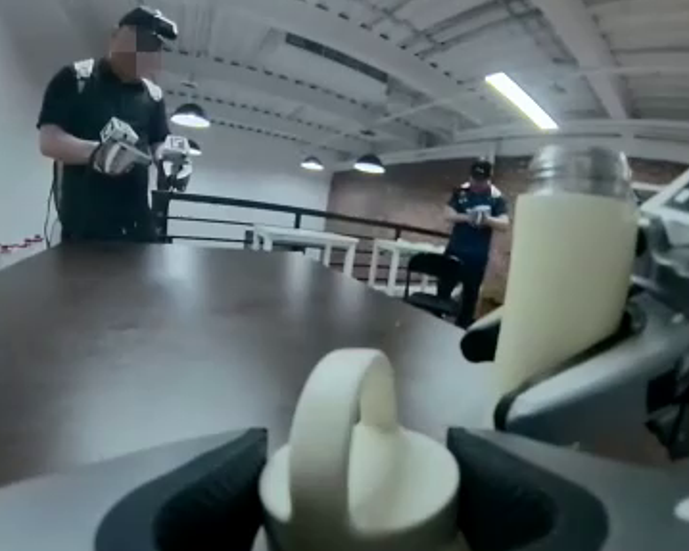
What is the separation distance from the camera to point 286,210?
9.192ft

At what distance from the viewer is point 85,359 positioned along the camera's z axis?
21.9 centimetres

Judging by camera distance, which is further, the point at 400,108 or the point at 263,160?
the point at 263,160

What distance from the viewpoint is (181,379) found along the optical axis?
0.761 feet

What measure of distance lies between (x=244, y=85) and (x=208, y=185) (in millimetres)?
2252

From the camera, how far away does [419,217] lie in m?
4.88

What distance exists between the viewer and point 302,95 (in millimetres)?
3806

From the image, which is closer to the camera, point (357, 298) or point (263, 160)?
point (357, 298)

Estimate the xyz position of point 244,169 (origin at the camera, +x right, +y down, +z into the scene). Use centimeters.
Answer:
(-192.1, -205.0, 534.3)

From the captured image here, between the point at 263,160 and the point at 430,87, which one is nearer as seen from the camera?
the point at 430,87

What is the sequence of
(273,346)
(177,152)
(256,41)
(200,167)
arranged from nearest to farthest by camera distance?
(273,346), (177,152), (256,41), (200,167)

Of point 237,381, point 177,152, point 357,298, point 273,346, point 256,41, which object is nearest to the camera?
point 237,381

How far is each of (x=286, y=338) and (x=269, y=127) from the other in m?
5.78

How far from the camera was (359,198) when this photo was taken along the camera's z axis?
604.3cm

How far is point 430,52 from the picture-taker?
257.5 cm

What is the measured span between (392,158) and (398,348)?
17.991 feet

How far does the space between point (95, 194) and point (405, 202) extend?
482.9 cm

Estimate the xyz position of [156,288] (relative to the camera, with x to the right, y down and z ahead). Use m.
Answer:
(-0.325, 0.020, 0.455)

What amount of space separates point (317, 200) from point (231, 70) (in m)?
2.96

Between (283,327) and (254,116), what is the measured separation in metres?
5.79

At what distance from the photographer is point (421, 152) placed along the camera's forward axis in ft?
15.44

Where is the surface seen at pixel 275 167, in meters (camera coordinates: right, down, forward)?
(-1.361, -2.129, 5.529)

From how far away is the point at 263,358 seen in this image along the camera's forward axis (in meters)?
0.30
